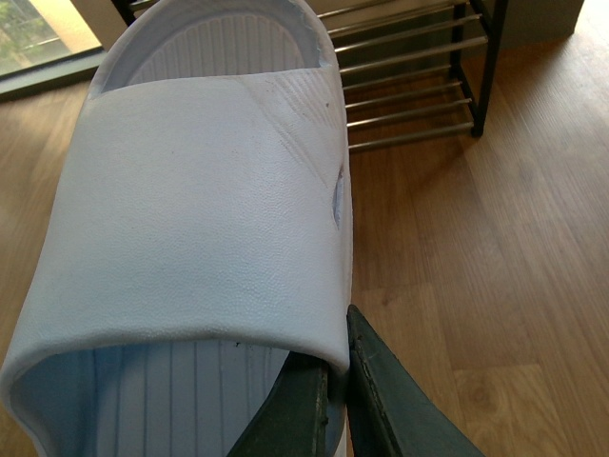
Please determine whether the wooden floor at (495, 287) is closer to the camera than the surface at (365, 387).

no

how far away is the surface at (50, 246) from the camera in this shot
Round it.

8 cm

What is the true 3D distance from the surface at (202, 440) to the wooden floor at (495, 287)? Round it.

49 cm

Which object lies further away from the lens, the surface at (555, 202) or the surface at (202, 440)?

the surface at (555, 202)

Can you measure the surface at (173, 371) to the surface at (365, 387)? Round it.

7 cm

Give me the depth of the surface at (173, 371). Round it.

12 cm

